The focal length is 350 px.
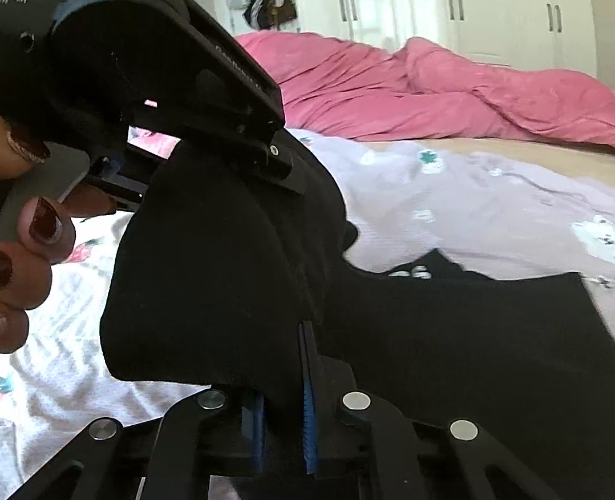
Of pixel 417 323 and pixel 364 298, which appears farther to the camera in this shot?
pixel 364 298

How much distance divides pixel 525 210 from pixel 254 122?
0.47m

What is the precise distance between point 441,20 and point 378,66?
1555 millimetres

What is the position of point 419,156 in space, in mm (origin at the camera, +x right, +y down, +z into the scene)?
(223, -183, 651)

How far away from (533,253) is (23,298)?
441 mm

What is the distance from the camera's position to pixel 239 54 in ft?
0.32

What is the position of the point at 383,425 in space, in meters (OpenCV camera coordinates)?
(0.017, 0.039, 0.070)

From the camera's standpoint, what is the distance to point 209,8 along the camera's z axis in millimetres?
2731

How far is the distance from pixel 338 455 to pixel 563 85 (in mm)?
1245

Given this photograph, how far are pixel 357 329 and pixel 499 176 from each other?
0.46 meters

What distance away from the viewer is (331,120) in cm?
94.5

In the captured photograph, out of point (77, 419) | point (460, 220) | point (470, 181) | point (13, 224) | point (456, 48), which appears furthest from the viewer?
point (456, 48)

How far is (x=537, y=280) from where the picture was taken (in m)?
0.28

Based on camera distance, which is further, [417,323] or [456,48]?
[456,48]

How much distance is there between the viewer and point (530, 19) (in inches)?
68.40

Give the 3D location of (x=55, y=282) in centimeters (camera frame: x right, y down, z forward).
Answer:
(-31.6, 4.3, 35.6)

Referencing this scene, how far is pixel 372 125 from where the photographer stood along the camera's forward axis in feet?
3.04

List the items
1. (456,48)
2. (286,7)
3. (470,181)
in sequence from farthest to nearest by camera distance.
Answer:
1. (286,7)
2. (456,48)
3. (470,181)

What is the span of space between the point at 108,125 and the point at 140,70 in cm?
2.2

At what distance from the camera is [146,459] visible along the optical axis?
0.06m

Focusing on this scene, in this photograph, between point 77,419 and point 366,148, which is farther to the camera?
point 366,148

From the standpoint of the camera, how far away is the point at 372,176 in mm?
585

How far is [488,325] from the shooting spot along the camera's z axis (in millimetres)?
253
